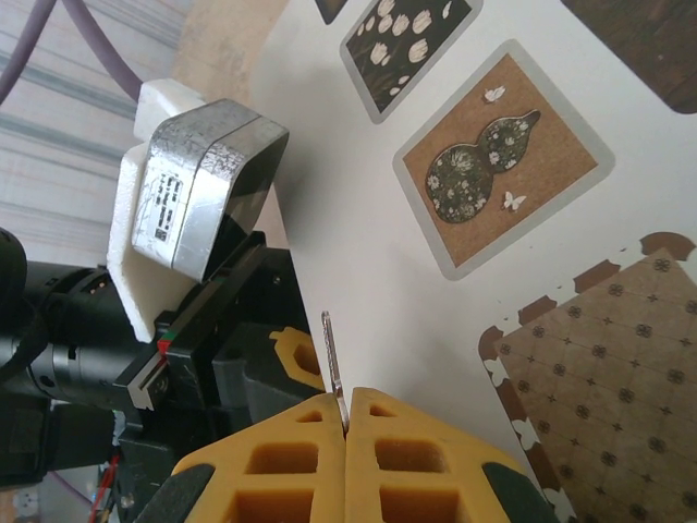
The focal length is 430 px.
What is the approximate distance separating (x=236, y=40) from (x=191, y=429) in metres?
0.393

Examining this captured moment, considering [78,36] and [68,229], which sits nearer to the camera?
[78,36]

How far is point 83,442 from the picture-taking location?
41.2 cm

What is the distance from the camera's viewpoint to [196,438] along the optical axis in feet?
0.442

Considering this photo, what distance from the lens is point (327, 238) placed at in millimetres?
137

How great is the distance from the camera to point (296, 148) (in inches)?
6.16

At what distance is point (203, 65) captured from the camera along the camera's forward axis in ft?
1.559

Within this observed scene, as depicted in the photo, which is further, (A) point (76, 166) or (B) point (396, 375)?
(A) point (76, 166)

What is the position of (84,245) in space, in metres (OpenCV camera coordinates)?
(-0.406, -0.020, 0.660)

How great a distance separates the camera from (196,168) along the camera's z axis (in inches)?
3.87

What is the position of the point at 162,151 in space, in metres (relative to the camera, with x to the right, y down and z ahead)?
(-0.042, -0.025, 0.099)

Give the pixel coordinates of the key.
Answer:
(332, 354)

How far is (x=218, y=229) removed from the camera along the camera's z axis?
105mm

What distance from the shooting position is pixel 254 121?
0.120 meters

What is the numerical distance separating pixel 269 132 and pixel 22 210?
0.649 metres

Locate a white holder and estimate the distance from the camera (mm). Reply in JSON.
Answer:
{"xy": [129, 284], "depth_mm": 121}

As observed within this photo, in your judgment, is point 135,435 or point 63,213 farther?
point 63,213

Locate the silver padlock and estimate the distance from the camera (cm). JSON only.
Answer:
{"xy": [203, 184], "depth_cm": 10.0}

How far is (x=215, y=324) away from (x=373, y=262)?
55 millimetres
